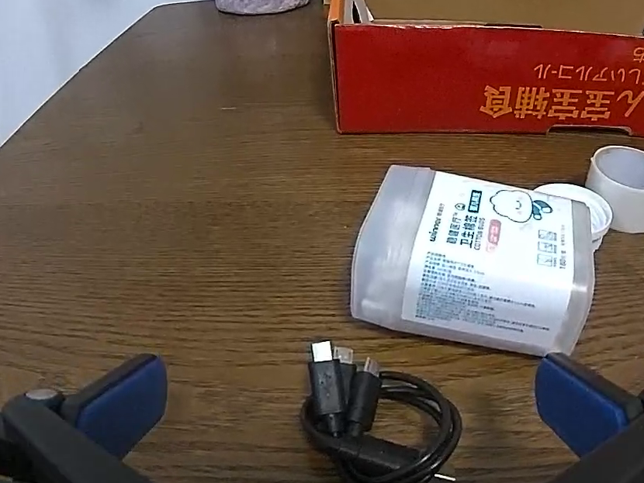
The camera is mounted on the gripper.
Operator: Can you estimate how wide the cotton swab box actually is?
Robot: It measures about 84 mm.
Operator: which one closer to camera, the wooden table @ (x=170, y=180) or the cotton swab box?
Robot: The cotton swab box is the nearer one.
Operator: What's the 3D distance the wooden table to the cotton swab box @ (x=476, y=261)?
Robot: Estimated: 199 mm.
